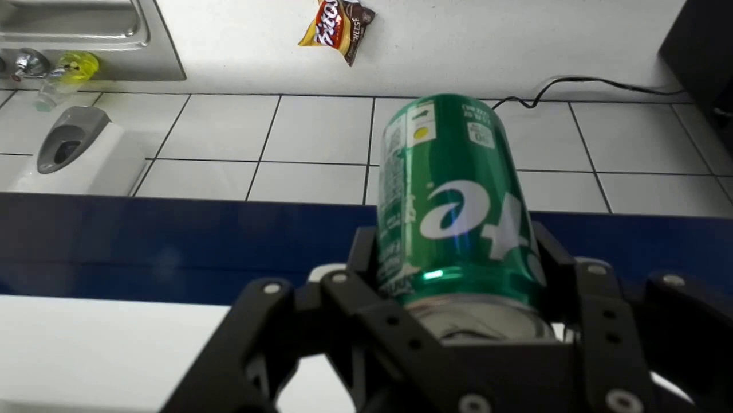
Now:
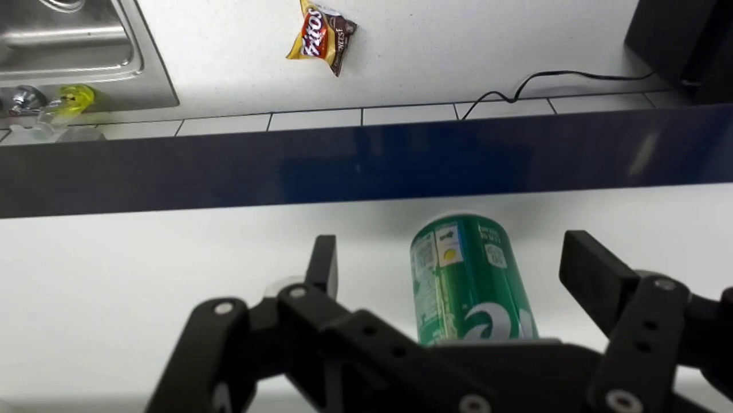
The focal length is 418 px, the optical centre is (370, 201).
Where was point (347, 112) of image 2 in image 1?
[359, 101]
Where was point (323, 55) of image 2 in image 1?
[336, 45]
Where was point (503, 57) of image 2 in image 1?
[527, 57]
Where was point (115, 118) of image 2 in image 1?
[120, 87]
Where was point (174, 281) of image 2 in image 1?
[161, 351]
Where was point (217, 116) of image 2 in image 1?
[225, 93]
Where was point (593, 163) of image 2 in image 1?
hidden
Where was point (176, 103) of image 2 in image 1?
[183, 77]
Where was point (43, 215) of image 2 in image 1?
[26, 298]
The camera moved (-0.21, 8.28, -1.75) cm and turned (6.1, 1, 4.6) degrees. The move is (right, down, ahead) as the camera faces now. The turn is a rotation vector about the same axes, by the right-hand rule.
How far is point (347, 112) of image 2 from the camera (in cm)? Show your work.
Match in image 1: (359, 101)
Lens distortion: small
Corrected for the turn = (359, 101) rotated by (-6.1, -1, -4.6) degrees = (346, 148)
Shift in y = 148 - 112 = 36 px
Pixels from centre = 148 - 201 = -53 px
Depth = (focal length * move down - pixels from centre * move ahead) / shift = (418 * 8.28 - (-53) * (-1.75)) / 36 = (3461.04 - 92.75) / 36 = 3368.29 / 36 = 93.6 cm
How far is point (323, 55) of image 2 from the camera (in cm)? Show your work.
Match in image 1: (336, 45)
Lens distortion: small
Corrected for the turn = (336, 45) rotated by (-6.1, -1, -4.6) degrees = (320, 97)
Shift in y = 97 - 55 = 42 px
Pixels from centre = 97 - 201 = -104 px
Depth = (focal length * move down - pixels from centre * move ahead) / shift = (418 * 8.28 - (-104) * (-1.75)) / 42 = (3461.04 - 182) / 42 = 3279.04 / 42 = 78.1 cm
